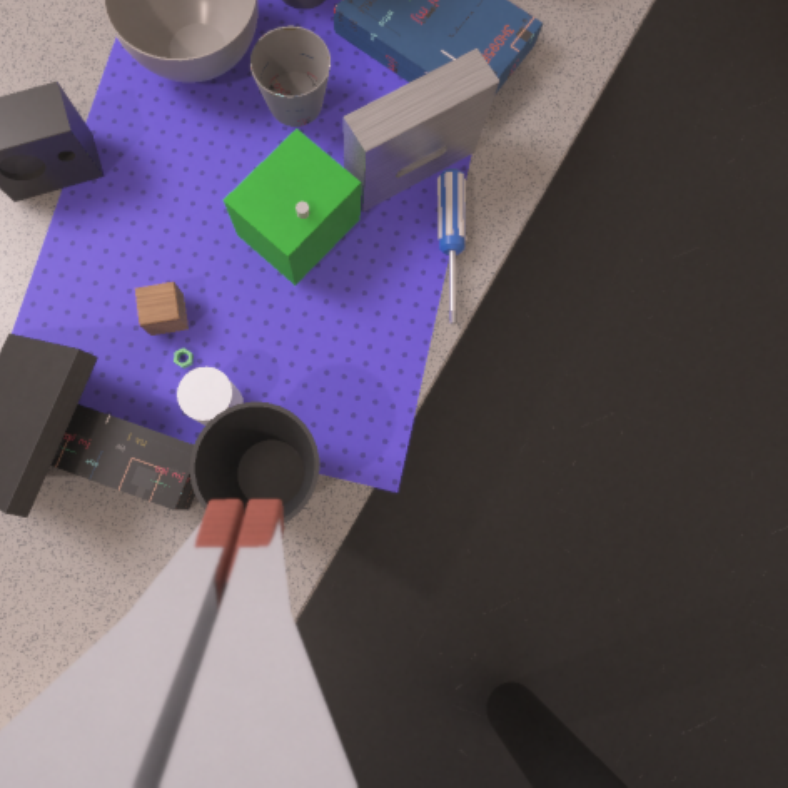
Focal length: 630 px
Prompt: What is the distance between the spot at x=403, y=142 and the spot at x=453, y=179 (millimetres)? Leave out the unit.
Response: 70

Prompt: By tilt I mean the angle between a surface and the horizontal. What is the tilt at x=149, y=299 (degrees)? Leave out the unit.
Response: 0

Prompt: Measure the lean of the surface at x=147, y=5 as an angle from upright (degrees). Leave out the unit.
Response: 38

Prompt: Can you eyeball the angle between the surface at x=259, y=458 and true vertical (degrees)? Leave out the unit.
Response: 90

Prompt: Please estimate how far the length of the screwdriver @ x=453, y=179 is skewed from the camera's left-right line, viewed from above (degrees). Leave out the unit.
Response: 90

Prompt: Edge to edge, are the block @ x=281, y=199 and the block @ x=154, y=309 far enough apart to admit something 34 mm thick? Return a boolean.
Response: true

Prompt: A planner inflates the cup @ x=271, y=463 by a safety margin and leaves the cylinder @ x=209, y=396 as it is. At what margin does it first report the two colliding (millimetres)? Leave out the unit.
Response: 13

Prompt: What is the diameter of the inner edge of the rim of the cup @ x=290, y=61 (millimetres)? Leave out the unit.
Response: 59

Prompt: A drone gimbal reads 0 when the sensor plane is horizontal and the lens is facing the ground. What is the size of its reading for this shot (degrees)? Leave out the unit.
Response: 11

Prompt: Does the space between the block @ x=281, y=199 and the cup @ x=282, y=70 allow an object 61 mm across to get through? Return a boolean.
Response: false

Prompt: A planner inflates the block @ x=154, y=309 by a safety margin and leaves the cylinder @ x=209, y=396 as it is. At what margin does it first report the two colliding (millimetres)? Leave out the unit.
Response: 46

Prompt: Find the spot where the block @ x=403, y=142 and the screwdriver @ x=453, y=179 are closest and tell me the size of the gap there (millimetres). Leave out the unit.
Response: 7

